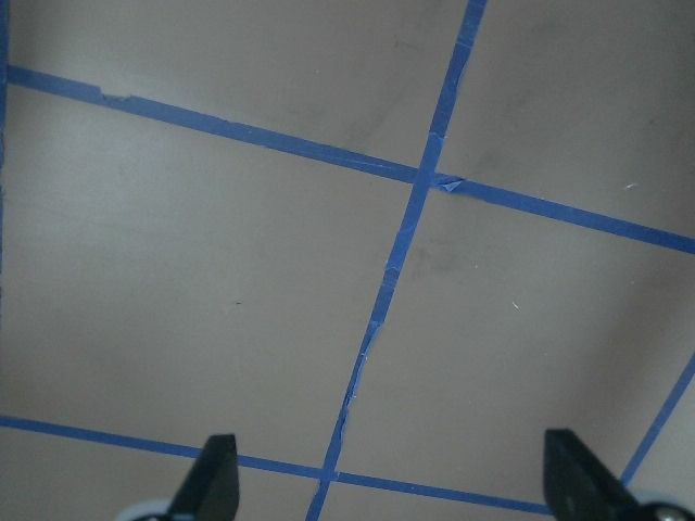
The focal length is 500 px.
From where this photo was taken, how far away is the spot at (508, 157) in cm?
30.2 cm.
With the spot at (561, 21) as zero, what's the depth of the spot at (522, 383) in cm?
Looks like 8.9 cm.
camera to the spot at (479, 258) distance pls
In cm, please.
It's roughly 32.6 cm from the lens.
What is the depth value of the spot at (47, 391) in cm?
The depth is 34.6 cm.
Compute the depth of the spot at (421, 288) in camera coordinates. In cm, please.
The spot at (421, 288) sits about 33.1 cm away.
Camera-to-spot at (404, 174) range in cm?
That's 30.3 cm.
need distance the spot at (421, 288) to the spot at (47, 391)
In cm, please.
Approximately 26.6 cm.
